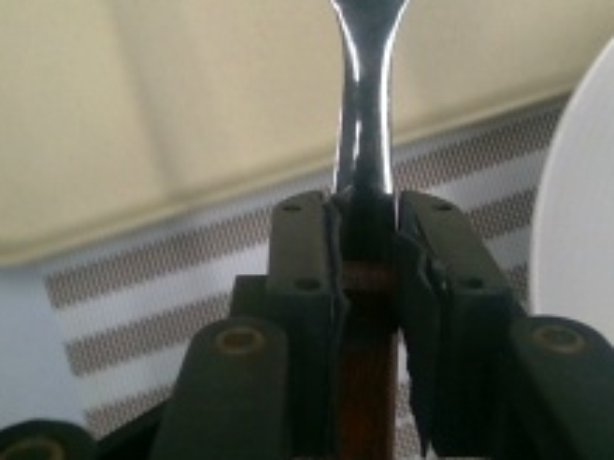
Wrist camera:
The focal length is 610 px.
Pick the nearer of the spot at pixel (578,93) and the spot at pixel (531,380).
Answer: The spot at pixel (531,380) is nearer the lens.
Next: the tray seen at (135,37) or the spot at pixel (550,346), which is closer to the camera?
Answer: It's the spot at pixel (550,346).
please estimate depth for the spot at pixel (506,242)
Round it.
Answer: 0.21 metres.
